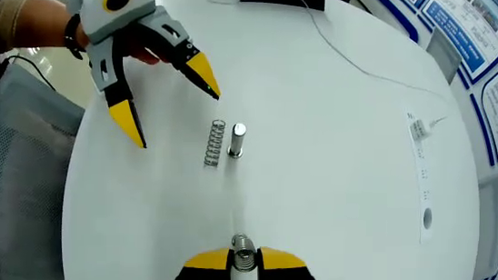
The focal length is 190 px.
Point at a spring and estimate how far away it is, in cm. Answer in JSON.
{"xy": [218, 125], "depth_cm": 21.8}
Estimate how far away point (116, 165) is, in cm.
19.4
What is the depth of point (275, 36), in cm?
29.5
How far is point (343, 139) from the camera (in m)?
0.24
